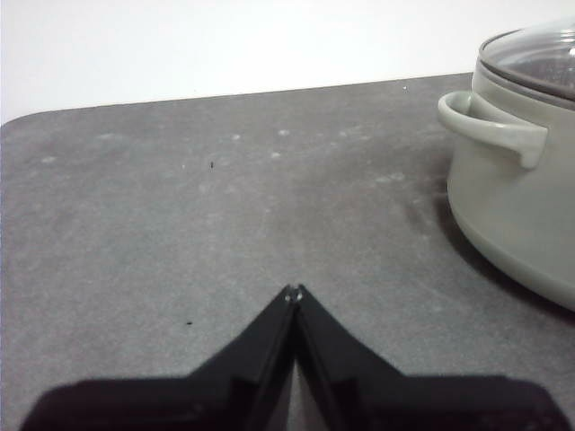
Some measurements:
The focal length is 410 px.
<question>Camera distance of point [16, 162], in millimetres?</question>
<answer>509 millimetres</answer>
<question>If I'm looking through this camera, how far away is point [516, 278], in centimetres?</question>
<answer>27.1 centimetres</answer>
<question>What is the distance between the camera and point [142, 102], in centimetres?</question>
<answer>69.3 centimetres</answer>
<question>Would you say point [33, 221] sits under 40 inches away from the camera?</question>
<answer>Yes</answer>
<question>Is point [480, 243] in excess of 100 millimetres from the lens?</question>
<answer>Yes</answer>
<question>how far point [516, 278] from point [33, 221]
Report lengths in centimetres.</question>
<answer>41.4 centimetres</answer>
